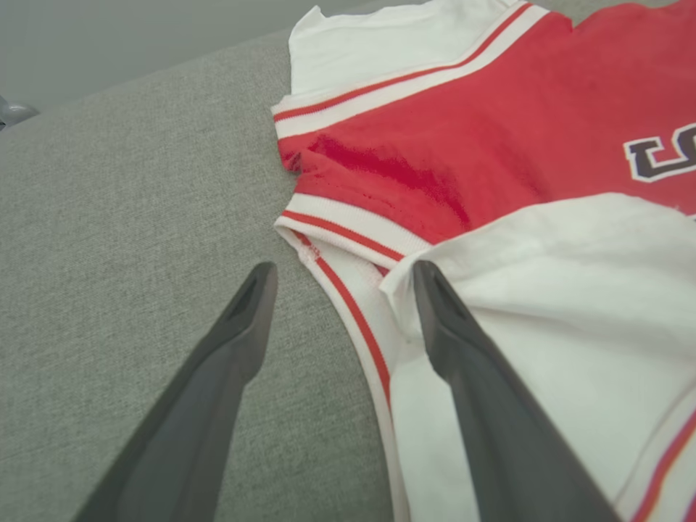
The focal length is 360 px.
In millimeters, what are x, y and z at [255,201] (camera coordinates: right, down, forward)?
(-43, -29, 164)

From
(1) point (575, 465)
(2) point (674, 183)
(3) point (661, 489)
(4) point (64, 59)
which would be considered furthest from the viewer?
(4) point (64, 59)

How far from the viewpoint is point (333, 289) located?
14.2 cm

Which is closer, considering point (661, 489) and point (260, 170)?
point (661, 489)

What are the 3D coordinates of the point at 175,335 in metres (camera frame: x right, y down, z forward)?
(-0.070, 0.030, 0.140)

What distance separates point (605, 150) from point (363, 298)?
12.6cm

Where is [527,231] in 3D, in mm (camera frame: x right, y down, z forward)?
(65, -11, 130)

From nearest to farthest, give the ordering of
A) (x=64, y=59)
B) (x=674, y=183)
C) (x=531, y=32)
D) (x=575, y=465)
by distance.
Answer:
(x=575, y=465) → (x=674, y=183) → (x=531, y=32) → (x=64, y=59)

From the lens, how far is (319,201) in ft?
0.477

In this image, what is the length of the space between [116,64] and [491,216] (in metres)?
0.501

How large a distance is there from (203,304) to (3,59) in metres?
0.490

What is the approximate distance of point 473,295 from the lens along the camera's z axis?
123mm

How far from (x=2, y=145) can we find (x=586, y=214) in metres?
0.339

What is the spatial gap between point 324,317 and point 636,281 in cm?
10.9

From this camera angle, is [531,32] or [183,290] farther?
[531,32]

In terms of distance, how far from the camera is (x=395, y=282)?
129mm

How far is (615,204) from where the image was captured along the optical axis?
0.130 meters

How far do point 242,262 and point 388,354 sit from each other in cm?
7.2

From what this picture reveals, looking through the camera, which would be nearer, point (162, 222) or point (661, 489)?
point (661, 489)

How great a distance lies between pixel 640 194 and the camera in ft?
0.479

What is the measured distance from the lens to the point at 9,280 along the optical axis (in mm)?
161

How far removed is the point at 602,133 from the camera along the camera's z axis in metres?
0.160

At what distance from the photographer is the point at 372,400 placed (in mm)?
125
